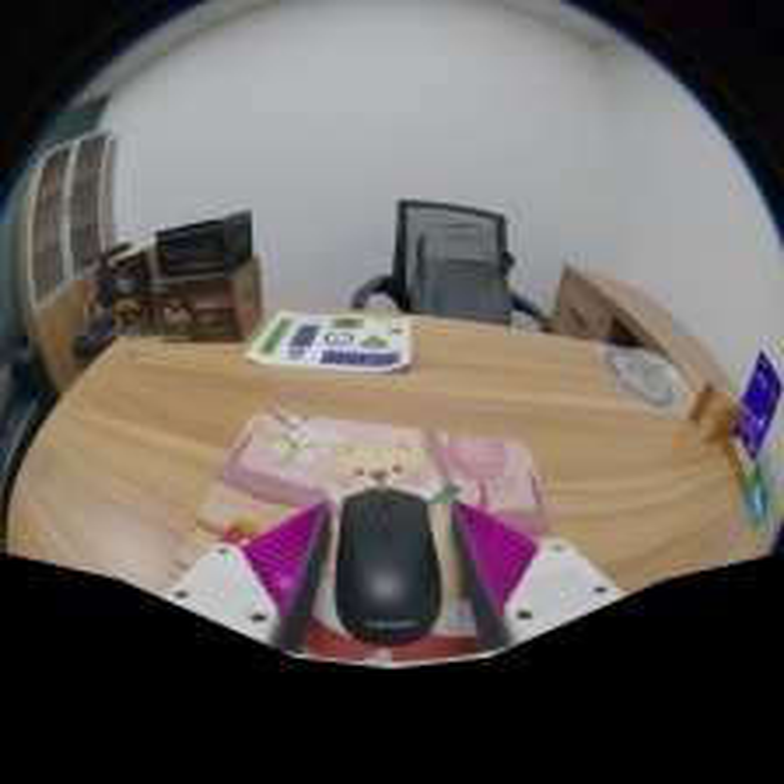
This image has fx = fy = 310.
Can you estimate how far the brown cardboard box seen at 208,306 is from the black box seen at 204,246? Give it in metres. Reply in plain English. Close to 0.080 m.
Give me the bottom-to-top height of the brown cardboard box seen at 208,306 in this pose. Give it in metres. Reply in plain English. It stands 0.090 m high.
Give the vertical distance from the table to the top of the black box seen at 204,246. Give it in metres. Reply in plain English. Its top is 0.158 m up.
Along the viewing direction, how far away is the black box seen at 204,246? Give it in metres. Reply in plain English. The depth is 0.292 m.
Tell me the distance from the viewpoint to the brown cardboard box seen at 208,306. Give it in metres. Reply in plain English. Around 0.335 m.
